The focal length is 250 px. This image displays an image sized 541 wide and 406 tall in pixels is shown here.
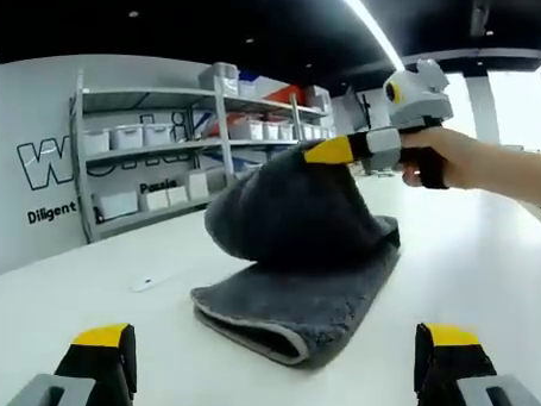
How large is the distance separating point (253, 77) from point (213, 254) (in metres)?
4.214

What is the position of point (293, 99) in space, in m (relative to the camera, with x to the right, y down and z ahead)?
(0.342, -1.597, 3.653)

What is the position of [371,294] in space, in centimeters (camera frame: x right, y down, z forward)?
(9.8, 8.7, 21.8)

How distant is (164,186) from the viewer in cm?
268.9

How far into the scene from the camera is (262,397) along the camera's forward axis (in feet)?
0.414

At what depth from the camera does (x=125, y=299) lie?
29.0cm

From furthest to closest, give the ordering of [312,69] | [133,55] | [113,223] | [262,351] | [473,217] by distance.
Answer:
[312,69] > [133,55] > [113,223] > [473,217] > [262,351]

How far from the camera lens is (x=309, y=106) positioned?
16.586ft

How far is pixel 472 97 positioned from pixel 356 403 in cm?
685.7

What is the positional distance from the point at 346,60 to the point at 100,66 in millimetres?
4164

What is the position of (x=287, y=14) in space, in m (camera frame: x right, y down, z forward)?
(0.196, -2.346, 2.495)

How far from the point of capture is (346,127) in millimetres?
5898

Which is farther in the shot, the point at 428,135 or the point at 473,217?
the point at 473,217

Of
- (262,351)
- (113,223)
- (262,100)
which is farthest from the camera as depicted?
(262,100)

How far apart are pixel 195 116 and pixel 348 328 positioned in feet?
10.587

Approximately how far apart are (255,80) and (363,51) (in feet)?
6.836

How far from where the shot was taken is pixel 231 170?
260.9cm

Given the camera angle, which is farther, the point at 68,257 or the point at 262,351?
the point at 68,257

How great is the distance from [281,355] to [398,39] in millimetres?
5246

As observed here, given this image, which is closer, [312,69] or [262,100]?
[262,100]

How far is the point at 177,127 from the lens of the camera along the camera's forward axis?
2.833 meters

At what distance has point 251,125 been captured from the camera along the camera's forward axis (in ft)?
9.881

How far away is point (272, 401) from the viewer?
0.121 m
